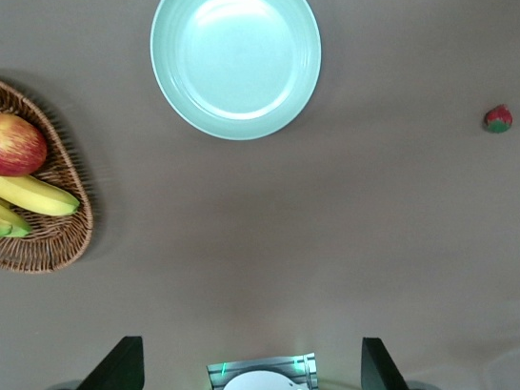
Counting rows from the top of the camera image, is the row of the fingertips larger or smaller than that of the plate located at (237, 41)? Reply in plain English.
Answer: The row number is larger for the fingertips.
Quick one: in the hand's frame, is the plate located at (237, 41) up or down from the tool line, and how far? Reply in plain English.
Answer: Estimate: 23.2 cm up.
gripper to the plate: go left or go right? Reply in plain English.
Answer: I'd say left.
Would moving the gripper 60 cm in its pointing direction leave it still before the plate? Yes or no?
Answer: no
